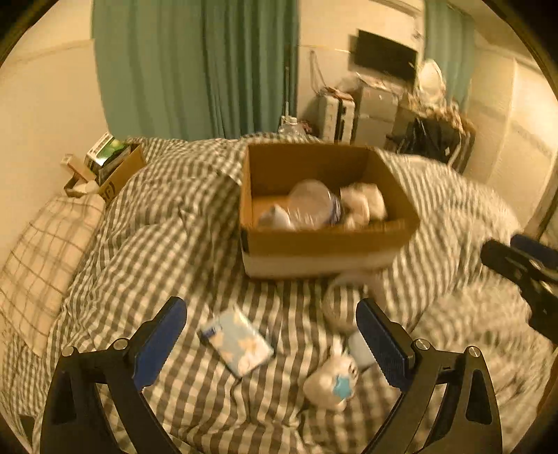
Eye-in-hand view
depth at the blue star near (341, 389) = 7 in
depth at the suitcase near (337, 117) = 66 in
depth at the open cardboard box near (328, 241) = 9 in
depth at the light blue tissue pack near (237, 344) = 8 in
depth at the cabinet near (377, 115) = 64 in
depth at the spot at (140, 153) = 17 in
